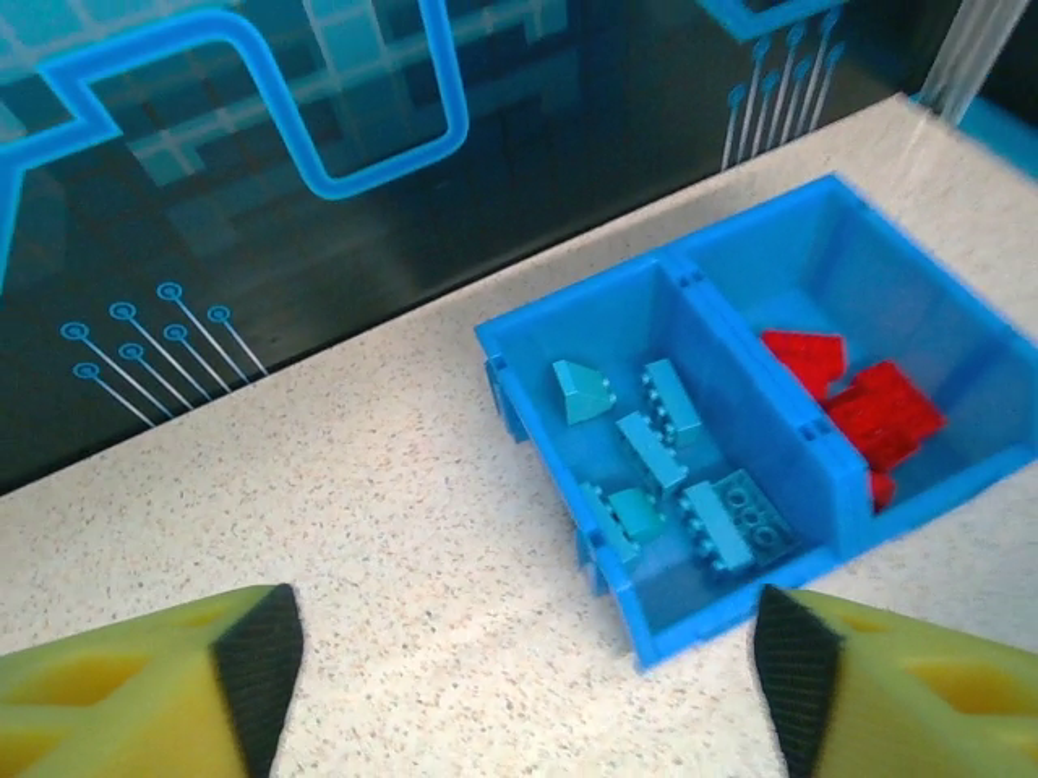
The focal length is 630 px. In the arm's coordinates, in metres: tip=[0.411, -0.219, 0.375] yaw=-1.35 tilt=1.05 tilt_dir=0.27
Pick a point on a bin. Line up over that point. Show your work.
Bin: pixel (737, 602)
Spot straight below the gripper: (578, 753)
Gap right in the picture ≈ 0.101 m
Gap up in the picture ≈ 0.079 m
Picture right, in the arm's axes = (cos(yaw), sin(yaw)) = (cos(-1.35), sin(-1.35)) = (0.219, -0.976)
Picture up, in the arm's axes = (-sin(yaw), cos(yaw)) = (0.976, 0.219)
Move = gap right × picture right + gap up × picture up = 0.101 × (0.219, -0.976) + 0.079 × (0.976, 0.219) = (0.099, -0.081) m
Target = tip + move = (0.411, -0.219) + (0.099, -0.081) = (0.510, -0.300) m
Distance to move = √(0.099² + (-0.081)²) = 0.128 m
Lined up to begin with (within 0.02 m)? 0.128 ≥ 0.02, so no
